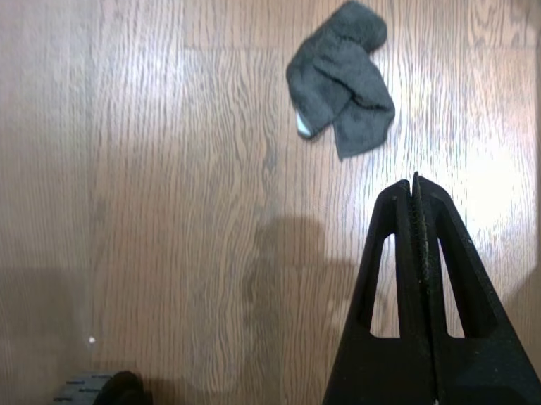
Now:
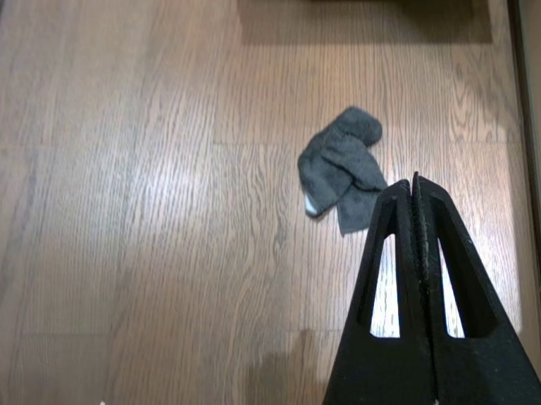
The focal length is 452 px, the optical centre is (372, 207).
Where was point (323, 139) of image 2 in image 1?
[316, 45]
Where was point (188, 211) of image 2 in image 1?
[162, 132]
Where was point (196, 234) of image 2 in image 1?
[173, 159]
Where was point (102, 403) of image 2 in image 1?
[91, 339]
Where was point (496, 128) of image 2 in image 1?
[525, 28]
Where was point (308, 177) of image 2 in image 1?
[299, 92]
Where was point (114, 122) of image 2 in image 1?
[62, 20]
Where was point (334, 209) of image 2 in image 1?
[331, 129]
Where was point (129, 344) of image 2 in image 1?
[112, 280]
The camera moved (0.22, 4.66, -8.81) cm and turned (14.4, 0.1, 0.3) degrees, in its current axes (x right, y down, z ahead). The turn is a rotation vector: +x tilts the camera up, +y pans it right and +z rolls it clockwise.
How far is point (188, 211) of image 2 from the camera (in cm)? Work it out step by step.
Match in image 1: (162, 132)
Lens distortion: small
Without the rotation = (162, 132) rotated by (-14.4, -0.1, -0.3) degrees = (163, 247)
Shift in y = 247 − 211 = 36 px
Pixels from centre = 247 − 207 = 40 px
Depth = (focal length × move down − pixels from centre × move ahead) ÷ shift = (452 × 4.66 − 40 × (-8.81)) ÷ 36 = (2106.32 − (-352.4)) ÷ 36 = 2458.72 ÷ 36 = 68.3 cm
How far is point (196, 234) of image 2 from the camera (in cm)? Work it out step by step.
Match in image 1: (173, 159)
Lens distortion: small
Without the rotation = (173, 159) rotated by (-14.4, -0.1, -0.3) degrees = (171, 274)
Shift in y = 274 − 234 = 40 px
Pixels from centre = 274 − 207 = 67 px
Depth = (focal length × move down − pixels from centre × move ahead) ÷ shift = (452 × 4.66 − 67 × (-8.81)) ÷ 40 = (2106.32 − (-590.27)) ÷ 40 = 2696.59 ÷ 40 = 67.4 cm
